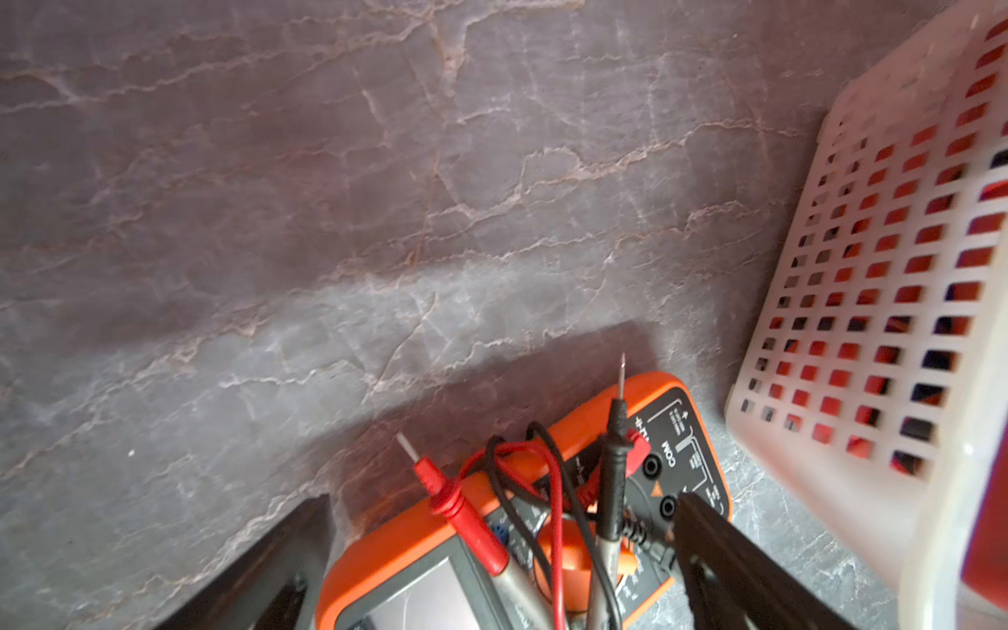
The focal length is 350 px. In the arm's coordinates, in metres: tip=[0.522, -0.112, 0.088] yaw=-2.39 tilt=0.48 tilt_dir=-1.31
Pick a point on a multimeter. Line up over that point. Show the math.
Multimeter: pixel (407, 578)
Where the gripper would land: (463, 420)
Error right in the picture ≈ -0.025 m
Error up in the picture ≈ -0.037 m
Picture right, in the arm's axes = (cos(yaw), sin(yaw)) = (cos(-2.39), sin(-2.39)) = (-0.731, -0.683)
Picture up, in the arm's axes = (-sin(yaw), cos(yaw)) = (0.683, -0.731)
Move = error right · picture right + error up · picture up = -0.025 · (-0.731, -0.683) + (-0.037) · (0.683, -0.731) = (-0.007, 0.044) m
Goal = tip + move = (0.522, -0.112) + (-0.007, 0.044) = (0.515, -0.068) m
Length of the move = √((-0.007)² + 0.044²) = 0.045 m
Lined up already (within 0.02 m)? 0.045 ≥ 0.02, so no
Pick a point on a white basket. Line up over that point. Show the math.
White basket: pixel (803, 410)
Where the gripper would land: (463, 420)
Error right in the picture ≈ 0.133 m
Error up in the picture ≈ 0.009 m
Picture right, in the arm's axes = (cos(yaw), sin(yaw)) = (cos(-2.39), sin(-2.39)) = (-0.731, -0.683)
Picture up, in the arm's axes = (-sin(yaw), cos(yaw)) = (0.683, -0.731)
Move = error right · picture right + error up · picture up = 0.133 · (-0.731, -0.683) + 0.009 · (0.683, -0.731) = (-0.091, -0.097) m
Goal = tip + move = (0.522, -0.112) + (-0.091, -0.097) = (0.431, -0.209) m
Length of the move = √((-0.091)² + (-0.097)²) = 0.133 m
Lined up already (within 0.02 m)? 0.133 ≥ 0.02, so no
